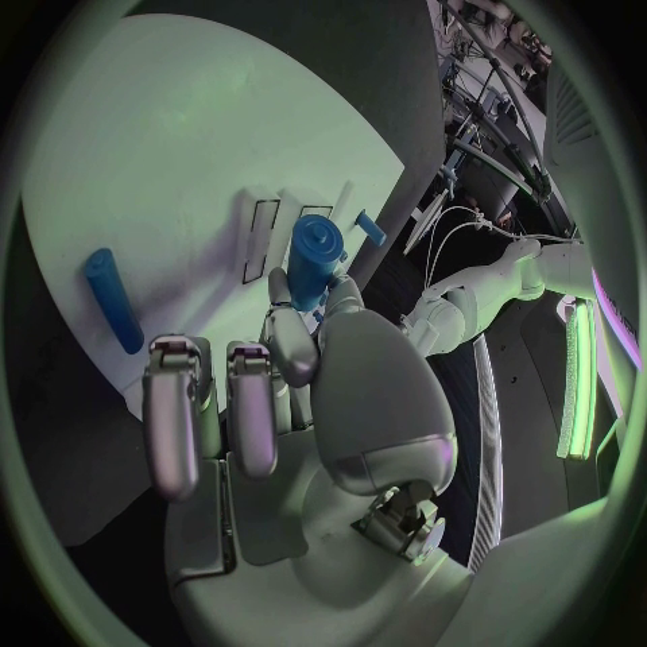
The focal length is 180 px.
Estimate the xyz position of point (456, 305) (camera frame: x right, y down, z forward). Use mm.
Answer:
(267, -27, 293)

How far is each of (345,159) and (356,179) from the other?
38 millimetres

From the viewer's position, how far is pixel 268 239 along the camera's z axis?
0.119 m

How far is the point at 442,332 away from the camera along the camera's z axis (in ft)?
0.939

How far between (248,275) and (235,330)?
0.071m

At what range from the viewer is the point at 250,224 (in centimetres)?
10.0

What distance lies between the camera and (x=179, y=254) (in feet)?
0.270

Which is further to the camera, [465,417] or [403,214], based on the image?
[465,417]

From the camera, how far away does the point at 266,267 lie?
0.138 m

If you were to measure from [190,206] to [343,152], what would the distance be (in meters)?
0.125

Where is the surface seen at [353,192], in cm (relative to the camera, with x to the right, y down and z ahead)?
(3.9, -11.9, 18.4)

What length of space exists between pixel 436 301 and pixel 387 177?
0.203 meters

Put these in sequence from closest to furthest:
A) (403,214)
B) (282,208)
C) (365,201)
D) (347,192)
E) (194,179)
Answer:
1. (194,179)
2. (282,208)
3. (347,192)
4. (365,201)
5. (403,214)

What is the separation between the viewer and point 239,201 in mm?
94

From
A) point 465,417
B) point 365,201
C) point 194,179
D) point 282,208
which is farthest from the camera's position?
point 465,417

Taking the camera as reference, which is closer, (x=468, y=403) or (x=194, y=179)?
(x=194, y=179)

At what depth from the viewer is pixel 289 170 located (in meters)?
0.106

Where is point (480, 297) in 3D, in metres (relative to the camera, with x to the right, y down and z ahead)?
(0.312, -0.040, 0.267)

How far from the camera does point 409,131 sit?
179mm

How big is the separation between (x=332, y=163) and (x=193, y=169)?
0.111 m

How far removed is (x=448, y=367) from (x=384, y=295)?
3.243ft

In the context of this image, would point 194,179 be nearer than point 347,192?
Yes

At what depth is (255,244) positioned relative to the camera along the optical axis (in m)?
0.113
